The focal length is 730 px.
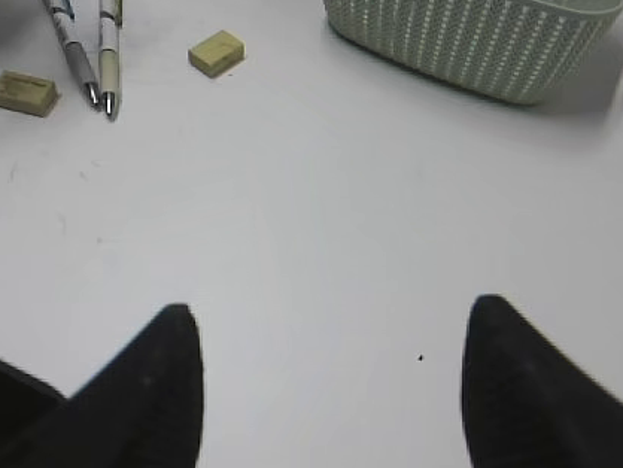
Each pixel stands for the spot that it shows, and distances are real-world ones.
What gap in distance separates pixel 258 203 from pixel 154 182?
6.1 centimetres

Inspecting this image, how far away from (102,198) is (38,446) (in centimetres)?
35.0

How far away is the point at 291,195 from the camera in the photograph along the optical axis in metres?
0.43

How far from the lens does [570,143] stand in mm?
471

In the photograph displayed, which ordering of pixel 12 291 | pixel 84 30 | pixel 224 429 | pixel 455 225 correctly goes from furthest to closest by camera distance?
pixel 84 30 > pixel 455 225 > pixel 12 291 > pixel 224 429

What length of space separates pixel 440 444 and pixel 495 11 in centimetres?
24.9

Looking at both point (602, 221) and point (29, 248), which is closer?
point (29, 248)

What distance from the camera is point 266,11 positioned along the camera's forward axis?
52.6cm

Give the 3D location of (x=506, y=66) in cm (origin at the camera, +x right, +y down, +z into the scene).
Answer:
(12.4, -10.7, 45.7)

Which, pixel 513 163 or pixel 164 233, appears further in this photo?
pixel 513 163

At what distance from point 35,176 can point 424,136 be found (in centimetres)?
23.4

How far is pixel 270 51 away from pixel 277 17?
38 mm

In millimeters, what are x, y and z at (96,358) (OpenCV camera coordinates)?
(-103, 60, 361)

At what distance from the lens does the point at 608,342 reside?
1.266 feet

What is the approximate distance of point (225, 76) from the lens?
1.584 feet

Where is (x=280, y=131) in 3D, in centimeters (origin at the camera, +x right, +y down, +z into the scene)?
(-1.9, -6.4, 45.8)

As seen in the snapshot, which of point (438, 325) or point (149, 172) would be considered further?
point (149, 172)

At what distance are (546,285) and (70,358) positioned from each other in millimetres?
251

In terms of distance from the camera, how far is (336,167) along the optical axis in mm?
443

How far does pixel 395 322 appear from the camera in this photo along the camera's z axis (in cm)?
38.3

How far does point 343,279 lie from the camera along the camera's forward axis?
396 mm

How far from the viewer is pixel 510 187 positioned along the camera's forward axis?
44.5cm

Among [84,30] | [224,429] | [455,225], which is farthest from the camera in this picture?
[84,30]
